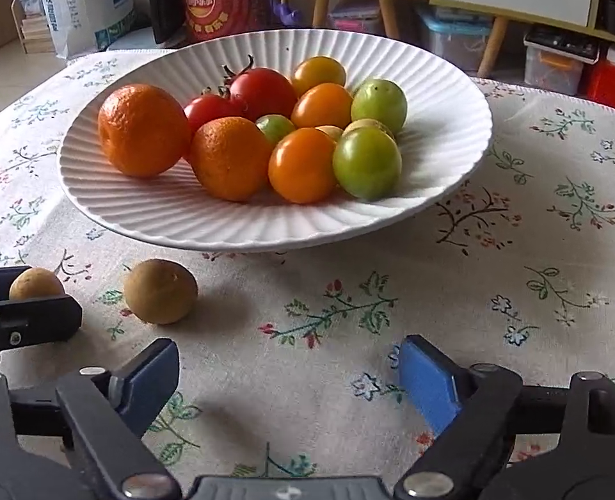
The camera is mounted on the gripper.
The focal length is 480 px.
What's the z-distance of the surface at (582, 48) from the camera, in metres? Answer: 0.871
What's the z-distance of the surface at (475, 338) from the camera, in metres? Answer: 0.163
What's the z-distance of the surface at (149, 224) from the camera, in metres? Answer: 0.159
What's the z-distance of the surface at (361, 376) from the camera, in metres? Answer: 0.155
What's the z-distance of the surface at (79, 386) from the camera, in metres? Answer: 0.082
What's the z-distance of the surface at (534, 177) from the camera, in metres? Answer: 0.233
